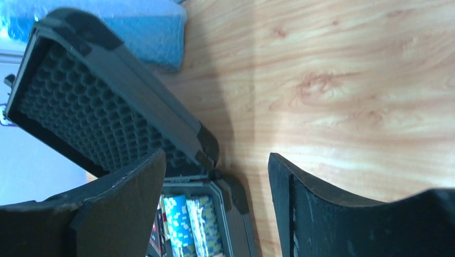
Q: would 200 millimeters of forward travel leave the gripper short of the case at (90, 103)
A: No.
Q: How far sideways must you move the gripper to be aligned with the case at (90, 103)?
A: 151 millimeters left.
